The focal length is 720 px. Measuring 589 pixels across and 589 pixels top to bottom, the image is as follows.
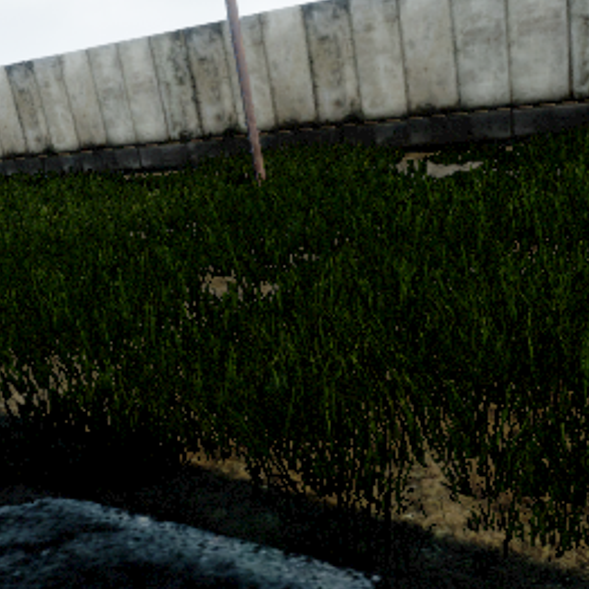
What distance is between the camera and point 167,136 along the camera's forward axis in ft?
68.4

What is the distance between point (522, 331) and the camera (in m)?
5.38

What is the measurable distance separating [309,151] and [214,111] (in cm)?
368

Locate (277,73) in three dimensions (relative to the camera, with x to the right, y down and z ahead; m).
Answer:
(-0.45, -5.70, 18.44)

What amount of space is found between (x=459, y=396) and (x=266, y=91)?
15.2 m

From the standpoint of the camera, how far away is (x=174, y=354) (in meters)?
6.38

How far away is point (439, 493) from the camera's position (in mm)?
4353

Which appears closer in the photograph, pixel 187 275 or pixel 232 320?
pixel 232 320

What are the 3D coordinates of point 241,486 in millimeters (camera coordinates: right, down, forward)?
(-352, 1263, 4739)

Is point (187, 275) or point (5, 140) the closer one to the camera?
point (187, 275)

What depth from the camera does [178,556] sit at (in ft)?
12.3

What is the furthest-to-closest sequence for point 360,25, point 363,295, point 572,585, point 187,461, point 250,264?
point 360,25 → point 250,264 → point 363,295 → point 187,461 → point 572,585

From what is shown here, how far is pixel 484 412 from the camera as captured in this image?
4931 mm

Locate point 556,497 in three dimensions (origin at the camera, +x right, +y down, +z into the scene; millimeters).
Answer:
(1428, 1109, 3955)

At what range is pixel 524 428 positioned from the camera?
14.9 feet

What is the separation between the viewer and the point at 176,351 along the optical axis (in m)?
6.38

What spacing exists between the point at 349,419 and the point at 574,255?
367 centimetres

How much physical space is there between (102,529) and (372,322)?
107 inches

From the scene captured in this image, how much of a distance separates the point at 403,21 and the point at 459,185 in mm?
6807

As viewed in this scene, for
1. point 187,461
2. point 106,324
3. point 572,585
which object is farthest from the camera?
point 106,324

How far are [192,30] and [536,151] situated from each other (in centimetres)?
1029

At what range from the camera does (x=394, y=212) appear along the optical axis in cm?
994

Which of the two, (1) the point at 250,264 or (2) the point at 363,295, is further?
(1) the point at 250,264
